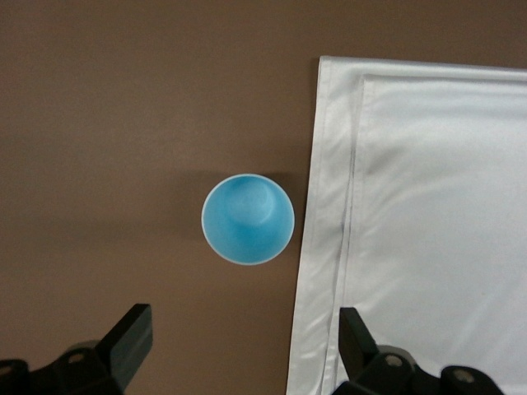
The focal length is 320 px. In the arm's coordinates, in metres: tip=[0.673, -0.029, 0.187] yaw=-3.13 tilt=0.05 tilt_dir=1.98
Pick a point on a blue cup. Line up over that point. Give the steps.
Blue cup: at (248, 218)
Going straight down, the gripper lands at: (251, 252)
Gap right in the picture ≈ -0.005 m
Gap up in the picture ≈ 0.018 m
Picture right, in the arm's axes = (cos(yaw), sin(yaw)) = (cos(-3.13), sin(-3.13)) = (-1.000, -0.012)
Picture up, in the arm's axes = (-sin(yaw), cos(yaw)) = (0.012, -1.000)
Move = gap right · picture right + gap up · picture up = -0.005 · (-1.000, -0.012) + 0.018 · (0.012, -1.000) = (0.005, -0.018) m
Goal = tip + move = (0.673, -0.029) + (0.005, -0.018) = (0.678, -0.047) m
Length of the move = √(0.005² + (-0.018)²) = 0.019 m
Lined up before the move (within 0.02 m)? 0.019 < 0.02, so yes
